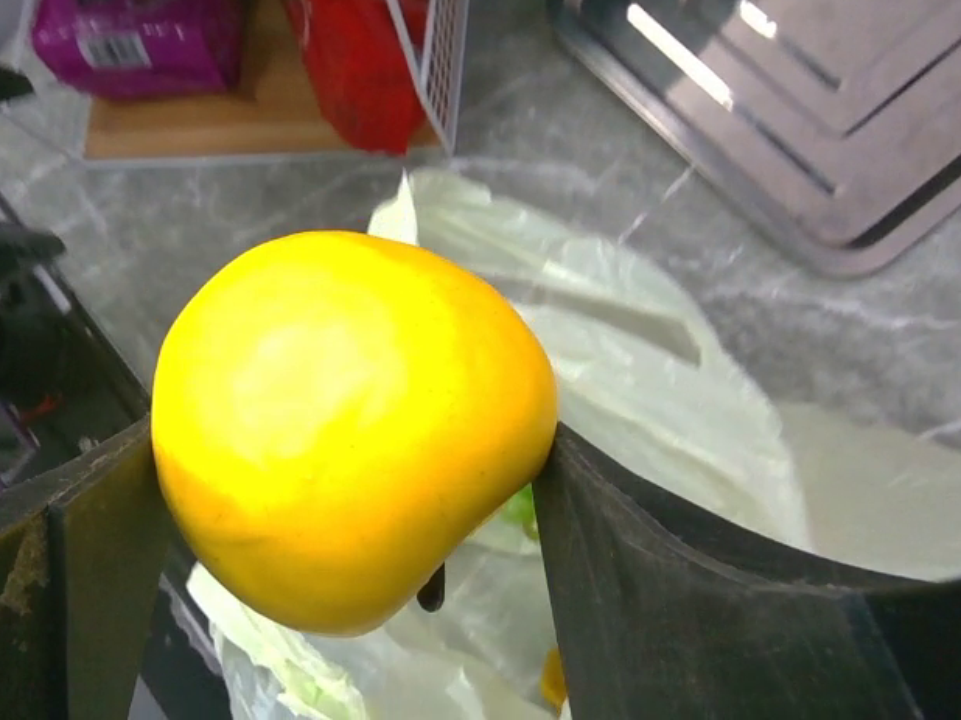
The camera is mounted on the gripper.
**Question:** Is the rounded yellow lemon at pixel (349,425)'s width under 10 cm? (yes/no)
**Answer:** Yes

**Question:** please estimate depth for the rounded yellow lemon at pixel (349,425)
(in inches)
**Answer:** Around 4.0 in

